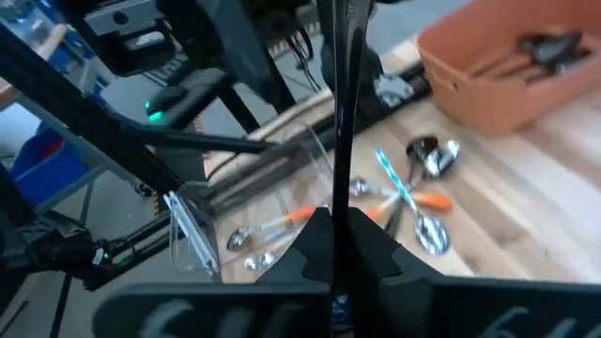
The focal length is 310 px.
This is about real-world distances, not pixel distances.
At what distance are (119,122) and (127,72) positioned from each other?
0.922ft

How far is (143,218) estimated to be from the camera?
2062mm

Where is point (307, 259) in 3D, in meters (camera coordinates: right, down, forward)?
(0.001, 0.020, 0.068)

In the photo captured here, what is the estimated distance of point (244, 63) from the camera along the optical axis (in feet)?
0.367

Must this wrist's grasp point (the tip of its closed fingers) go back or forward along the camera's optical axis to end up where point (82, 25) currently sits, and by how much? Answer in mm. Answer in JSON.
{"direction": "forward", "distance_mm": 30}

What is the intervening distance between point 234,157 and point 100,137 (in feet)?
0.909

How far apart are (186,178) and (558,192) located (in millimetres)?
547

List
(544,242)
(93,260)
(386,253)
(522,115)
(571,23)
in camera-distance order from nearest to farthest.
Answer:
(386,253), (544,242), (522,115), (571,23), (93,260)

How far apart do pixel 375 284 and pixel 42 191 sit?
8.160 feet

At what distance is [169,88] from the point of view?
0.826 meters

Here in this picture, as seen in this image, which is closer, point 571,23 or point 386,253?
point 386,253

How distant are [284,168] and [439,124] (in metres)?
0.281

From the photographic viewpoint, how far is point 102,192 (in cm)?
252.9

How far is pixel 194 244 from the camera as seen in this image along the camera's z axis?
49.9 centimetres

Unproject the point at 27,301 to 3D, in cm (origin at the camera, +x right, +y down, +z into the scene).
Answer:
(-190.1, 89.8, 206.7)

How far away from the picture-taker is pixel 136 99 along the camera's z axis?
919 millimetres

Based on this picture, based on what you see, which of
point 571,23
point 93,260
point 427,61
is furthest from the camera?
point 93,260

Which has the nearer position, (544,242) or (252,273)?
(544,242)

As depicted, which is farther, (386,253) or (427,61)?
(427,61)

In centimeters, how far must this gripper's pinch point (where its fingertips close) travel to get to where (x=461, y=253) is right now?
32.9

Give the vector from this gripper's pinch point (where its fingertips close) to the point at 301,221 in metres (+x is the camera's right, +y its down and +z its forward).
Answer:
(-0.015, 0.062, 0.382)

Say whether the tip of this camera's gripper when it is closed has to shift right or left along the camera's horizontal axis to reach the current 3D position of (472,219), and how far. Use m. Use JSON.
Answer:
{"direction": "right", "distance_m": 0.206}

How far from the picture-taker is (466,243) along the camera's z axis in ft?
1.232

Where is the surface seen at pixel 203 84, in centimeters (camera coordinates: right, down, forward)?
(-27.5, -23.3, 82.1)

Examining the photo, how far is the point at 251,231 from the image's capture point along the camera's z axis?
522 millimetres

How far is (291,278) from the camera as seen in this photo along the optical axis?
0.060 meters

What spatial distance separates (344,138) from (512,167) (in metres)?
0.418
